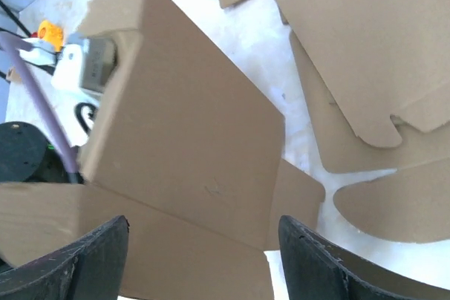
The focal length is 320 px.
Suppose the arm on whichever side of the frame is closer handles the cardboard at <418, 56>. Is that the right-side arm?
yes
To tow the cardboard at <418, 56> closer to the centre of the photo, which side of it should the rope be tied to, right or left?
left
